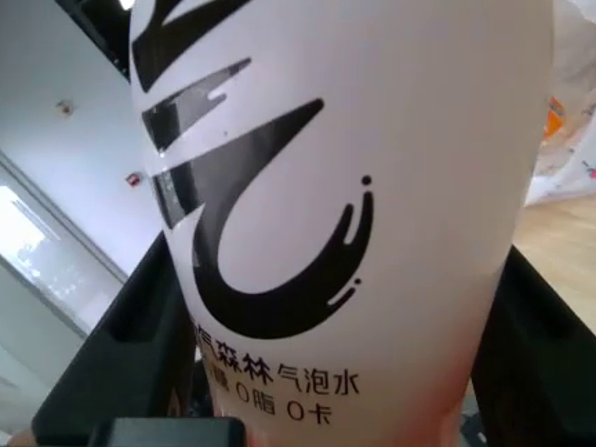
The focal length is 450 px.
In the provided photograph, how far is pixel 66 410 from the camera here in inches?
2.60

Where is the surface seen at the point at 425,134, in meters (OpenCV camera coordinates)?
(0.016, -0.012, 0.059)

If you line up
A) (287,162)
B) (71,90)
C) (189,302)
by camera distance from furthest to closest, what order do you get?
(71,90)
(189,302)
(287,162)

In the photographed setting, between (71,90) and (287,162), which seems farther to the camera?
(71,90)

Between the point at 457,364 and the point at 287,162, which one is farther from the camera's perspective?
the point at 457,364

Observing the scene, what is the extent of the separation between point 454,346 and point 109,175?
12.465ft

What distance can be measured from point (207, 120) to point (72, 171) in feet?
12.75

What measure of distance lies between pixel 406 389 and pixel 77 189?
12.765 ft

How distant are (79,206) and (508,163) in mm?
3924

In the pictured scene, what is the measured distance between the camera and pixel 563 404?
0.07 meters

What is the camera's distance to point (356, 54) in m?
0.05

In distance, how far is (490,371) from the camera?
0.09 metres

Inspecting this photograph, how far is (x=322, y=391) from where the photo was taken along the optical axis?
0.08 meters

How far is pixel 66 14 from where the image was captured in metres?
3.31

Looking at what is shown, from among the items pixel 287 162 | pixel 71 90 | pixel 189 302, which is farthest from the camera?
pixel 71 90

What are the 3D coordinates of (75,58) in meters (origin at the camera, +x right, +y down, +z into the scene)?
(-1.677, -1.237, 3.327)

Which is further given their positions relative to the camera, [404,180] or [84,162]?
[84,162]

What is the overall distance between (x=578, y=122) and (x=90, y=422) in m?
0.64

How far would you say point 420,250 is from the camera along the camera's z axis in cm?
6.7

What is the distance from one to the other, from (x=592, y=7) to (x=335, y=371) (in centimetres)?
59.1

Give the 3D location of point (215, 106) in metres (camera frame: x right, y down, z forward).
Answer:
(-0.011, -0.016, 0.061)

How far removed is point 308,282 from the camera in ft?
0.23

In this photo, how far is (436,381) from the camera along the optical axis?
0.08 metres
